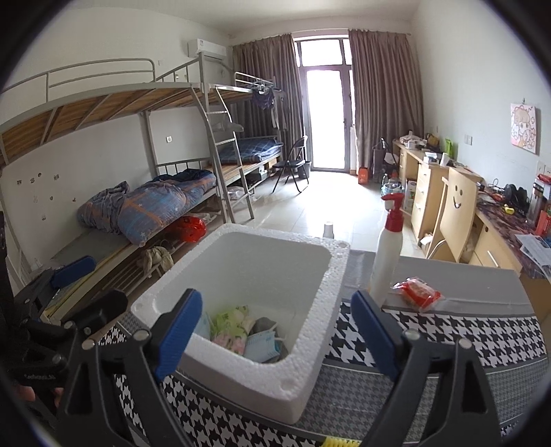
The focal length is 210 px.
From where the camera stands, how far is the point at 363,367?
23.6cm

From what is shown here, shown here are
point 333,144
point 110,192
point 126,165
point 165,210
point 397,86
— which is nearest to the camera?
point 165,210

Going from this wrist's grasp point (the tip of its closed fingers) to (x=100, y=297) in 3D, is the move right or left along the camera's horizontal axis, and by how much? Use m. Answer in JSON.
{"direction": "left", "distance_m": 0.110}

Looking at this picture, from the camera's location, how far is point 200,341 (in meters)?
0.134

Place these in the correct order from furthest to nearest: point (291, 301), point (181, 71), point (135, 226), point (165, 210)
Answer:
point (181, 71) > point (165, 210) > point (135, 226) > point (291, 301)

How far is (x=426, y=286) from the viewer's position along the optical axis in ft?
1.022

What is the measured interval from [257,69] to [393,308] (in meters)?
4.162

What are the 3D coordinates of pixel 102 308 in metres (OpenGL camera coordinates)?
(-0.107, -0.046, -0.092)

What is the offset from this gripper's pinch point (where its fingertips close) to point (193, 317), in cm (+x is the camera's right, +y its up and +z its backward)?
(-4.5, -0.8, 3.0)

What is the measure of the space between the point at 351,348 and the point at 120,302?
0.298 metres

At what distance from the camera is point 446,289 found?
321mm

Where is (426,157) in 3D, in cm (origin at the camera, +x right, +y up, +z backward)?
(123.8, 63.1, -132.8)

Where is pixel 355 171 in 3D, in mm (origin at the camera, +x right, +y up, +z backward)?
(1441, 1133, -3522)

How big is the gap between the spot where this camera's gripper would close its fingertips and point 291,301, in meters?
0.161

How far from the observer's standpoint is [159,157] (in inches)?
90.01

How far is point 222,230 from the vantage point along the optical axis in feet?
0.908

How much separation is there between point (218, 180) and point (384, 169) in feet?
7.610

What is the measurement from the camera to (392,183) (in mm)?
2307

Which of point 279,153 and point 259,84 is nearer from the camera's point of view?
point 259,84

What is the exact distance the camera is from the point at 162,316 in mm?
84

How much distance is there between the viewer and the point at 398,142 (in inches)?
99.45

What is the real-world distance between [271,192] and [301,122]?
4.756 ft

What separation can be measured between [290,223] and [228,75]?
3.266m

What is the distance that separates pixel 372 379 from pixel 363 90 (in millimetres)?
3755

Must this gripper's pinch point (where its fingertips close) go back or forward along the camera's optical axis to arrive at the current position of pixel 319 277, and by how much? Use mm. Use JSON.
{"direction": "forward", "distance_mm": 110}

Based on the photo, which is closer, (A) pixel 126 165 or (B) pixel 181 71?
(A) pixel 126 165

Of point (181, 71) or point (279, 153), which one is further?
point (279, 153)
